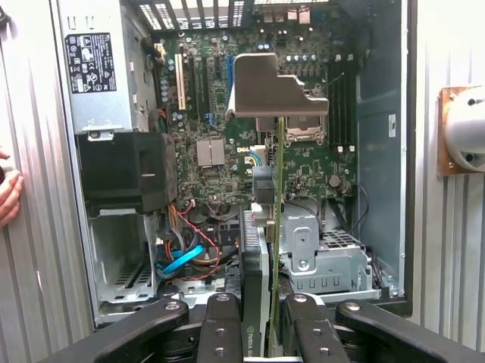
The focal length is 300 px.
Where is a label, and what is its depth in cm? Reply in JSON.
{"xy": [88, 51], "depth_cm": 33.2}
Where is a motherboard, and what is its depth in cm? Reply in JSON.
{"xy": [220, 150], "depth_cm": 49.5}
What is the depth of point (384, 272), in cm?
43.7
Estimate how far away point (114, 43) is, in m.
0.33
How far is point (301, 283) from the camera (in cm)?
45.0
